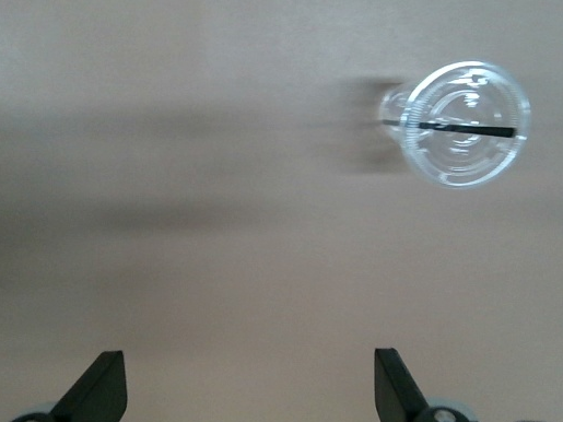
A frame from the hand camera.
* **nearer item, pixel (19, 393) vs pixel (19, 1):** pixel (19, 1)
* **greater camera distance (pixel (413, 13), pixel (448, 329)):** pixel (448, 329)
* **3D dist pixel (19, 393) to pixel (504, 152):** 0.628 metres
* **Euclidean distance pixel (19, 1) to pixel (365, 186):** 0.402 metres
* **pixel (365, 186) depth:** 0.476 metres
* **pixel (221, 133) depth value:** 0.453 metres
